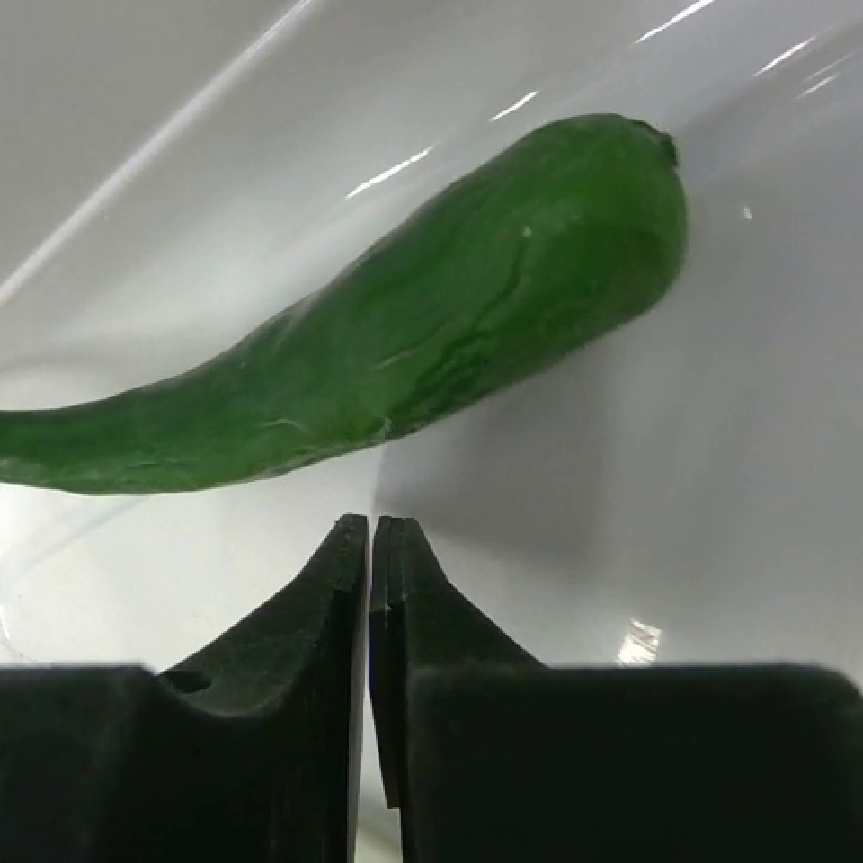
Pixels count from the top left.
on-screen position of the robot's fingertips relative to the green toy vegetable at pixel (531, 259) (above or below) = below
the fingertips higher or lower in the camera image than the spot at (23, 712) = higher
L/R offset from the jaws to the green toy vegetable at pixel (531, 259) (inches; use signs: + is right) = 1
